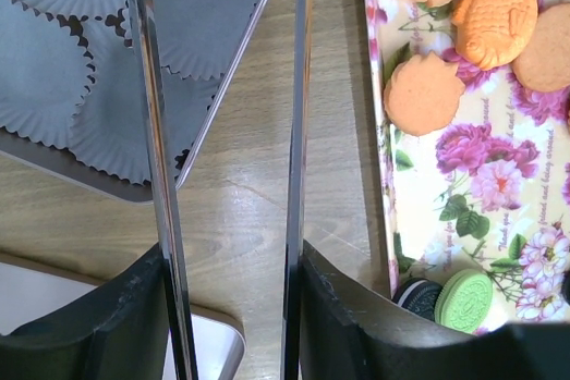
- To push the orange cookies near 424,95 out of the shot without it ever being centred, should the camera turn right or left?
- left
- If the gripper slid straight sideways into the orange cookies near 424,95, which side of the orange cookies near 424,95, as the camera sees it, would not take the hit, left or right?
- right
